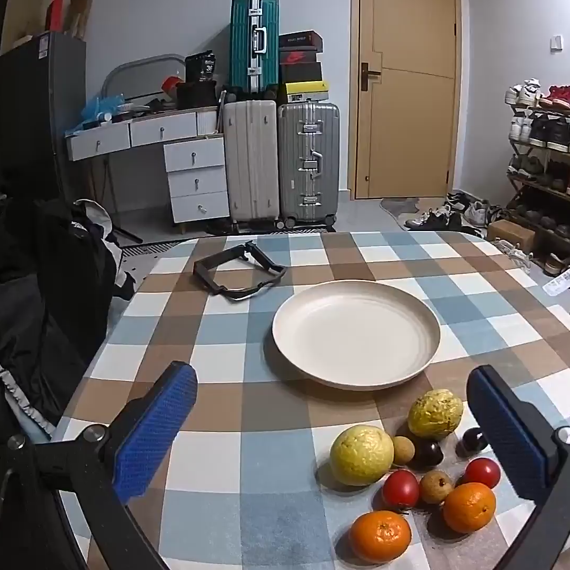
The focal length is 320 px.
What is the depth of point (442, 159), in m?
2.476
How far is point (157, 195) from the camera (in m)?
2.020
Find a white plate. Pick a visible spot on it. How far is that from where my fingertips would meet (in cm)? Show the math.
Where the fingertips would meet: pixel (330, 354), depth ~ 13.1 cm
White plate: pixel (349, 333), depth ~ 38.9 cm
Forward = object depth - fingertip depth = 38.9 - 13.1 = 25.8 cm
Right of the fingertips ~ 2.3 cm
Down from the fingertips ~ 4.3 cm
Total distance = sqrt(forward**2 + right**2 + down**2) = sqrt(25.8**2 + 2.3**2 + 4.3**2) = 26.3 cm
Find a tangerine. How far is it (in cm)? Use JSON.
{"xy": [379, 535], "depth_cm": 15.4}
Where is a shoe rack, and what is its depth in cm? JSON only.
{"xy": [533, 112], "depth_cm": 137.0}
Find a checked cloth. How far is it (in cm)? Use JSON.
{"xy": [244, 511], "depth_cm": 19.1}
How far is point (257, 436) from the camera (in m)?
0.259
